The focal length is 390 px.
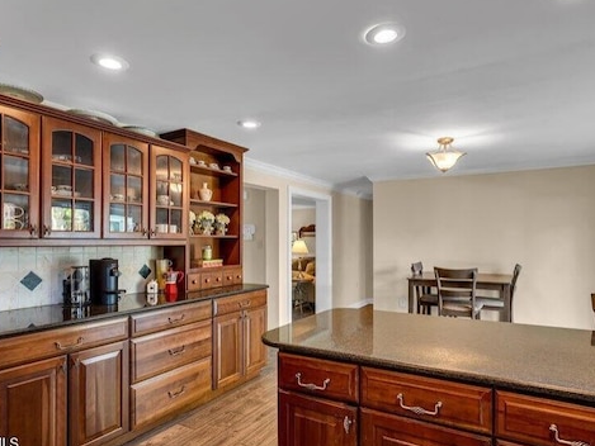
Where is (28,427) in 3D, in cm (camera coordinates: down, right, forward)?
(108, -141, 213)

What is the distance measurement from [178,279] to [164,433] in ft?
3.87

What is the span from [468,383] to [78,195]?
2.58m

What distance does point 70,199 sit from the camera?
2.64 metres

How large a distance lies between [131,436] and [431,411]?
2.17 metres

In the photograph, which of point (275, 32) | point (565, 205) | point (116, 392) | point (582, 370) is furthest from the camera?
point (565, 205)

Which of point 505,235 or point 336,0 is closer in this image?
point 336,0

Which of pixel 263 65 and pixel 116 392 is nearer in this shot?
pixel 263 65

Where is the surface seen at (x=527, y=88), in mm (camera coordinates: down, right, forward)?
(-866, 1472, 2463)

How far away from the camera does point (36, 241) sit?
7.94 feet

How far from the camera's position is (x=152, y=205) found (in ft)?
10.3

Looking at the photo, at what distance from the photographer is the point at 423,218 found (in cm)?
583

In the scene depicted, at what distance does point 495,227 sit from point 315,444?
456 centimetres

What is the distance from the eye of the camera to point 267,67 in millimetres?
2185

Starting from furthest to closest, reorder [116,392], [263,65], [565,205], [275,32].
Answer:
[565,205]
[116,392]
[263,65]
[275,32]

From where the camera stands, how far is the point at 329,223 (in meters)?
6.86

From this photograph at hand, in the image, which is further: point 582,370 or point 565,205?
point 565,205

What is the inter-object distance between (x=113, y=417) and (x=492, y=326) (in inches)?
92.1

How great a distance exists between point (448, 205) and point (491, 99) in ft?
10.3

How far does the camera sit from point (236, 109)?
114 inches

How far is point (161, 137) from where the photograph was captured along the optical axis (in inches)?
140

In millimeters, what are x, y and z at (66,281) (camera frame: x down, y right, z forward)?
(413, -1621, 2810)

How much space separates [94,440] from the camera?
2.44 metres
